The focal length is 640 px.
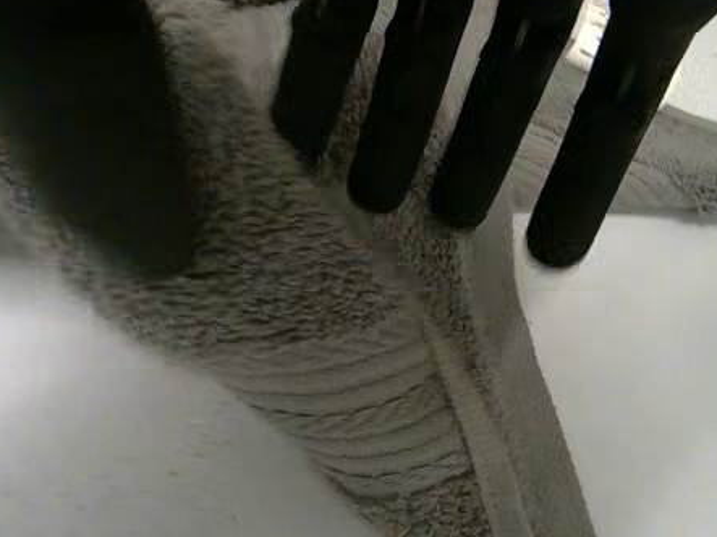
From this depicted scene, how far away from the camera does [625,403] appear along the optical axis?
0.683 ft

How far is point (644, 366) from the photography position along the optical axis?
21.8cm

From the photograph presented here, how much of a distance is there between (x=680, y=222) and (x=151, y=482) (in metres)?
0.216

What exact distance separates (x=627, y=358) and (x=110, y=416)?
165 mm

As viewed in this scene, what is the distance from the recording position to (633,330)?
22.4 centimetres

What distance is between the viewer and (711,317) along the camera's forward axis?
237 mm

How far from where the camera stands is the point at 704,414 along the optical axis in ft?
0.708

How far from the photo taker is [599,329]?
8.60 inches

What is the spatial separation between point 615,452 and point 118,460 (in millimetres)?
147

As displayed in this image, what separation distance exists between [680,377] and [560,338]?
0.154 ft

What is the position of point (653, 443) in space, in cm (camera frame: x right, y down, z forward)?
(9.4, 5.6, 20.4)

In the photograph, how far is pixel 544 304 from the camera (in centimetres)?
21.6

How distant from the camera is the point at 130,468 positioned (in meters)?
0.156

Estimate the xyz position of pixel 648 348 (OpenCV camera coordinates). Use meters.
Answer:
(0.100, 0.028, 0.222)
